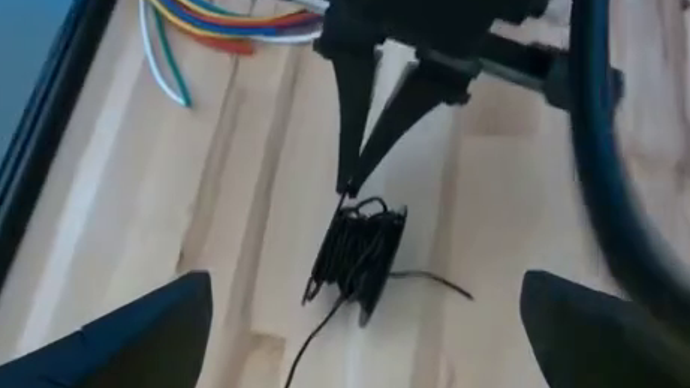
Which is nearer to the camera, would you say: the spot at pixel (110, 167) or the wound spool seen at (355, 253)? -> the wound spool seen at (355, 253)
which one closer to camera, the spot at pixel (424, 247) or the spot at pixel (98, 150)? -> the spot at pixel (424, 247)
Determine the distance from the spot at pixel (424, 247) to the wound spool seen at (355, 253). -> roughly 1.9 in
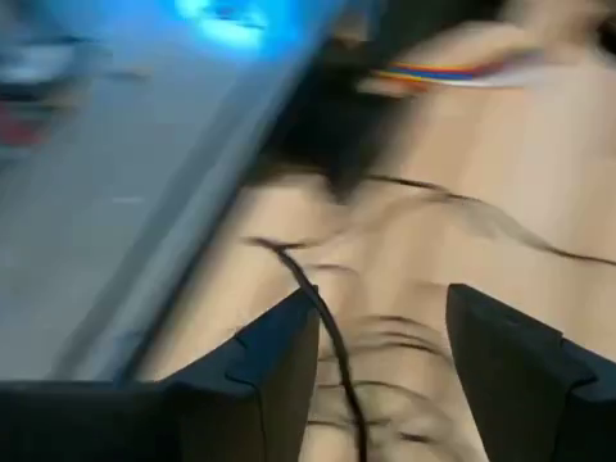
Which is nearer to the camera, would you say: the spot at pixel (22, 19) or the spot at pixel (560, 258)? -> the spot at pixel (560, 258)
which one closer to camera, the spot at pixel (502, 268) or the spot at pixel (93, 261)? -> the spot at pixel (502, 268)
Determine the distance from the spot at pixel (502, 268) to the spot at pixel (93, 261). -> roughly 73.4 in
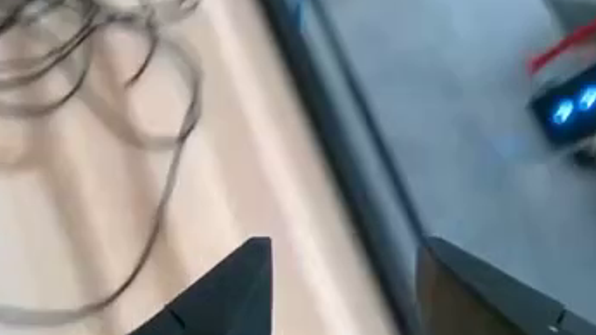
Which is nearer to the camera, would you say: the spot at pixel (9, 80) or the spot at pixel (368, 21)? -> the spot at pixel (9, 80)
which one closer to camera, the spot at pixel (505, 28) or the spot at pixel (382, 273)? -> the spot at pixel (382, 273)
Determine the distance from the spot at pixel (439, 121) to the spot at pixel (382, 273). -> roughly 69.9 in
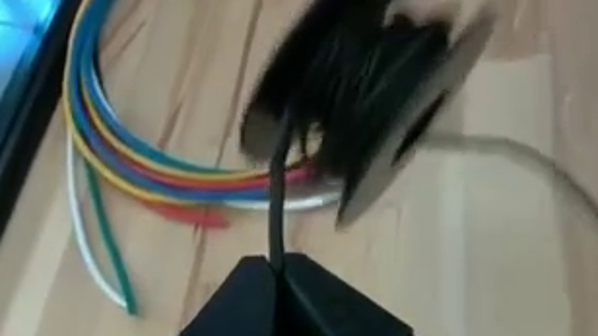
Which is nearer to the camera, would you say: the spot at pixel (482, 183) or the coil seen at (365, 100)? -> the coil seen at (365, 100)
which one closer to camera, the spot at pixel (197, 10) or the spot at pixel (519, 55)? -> the spot at pixel (519, 55)
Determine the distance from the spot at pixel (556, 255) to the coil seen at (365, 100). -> roughly 6.3 in
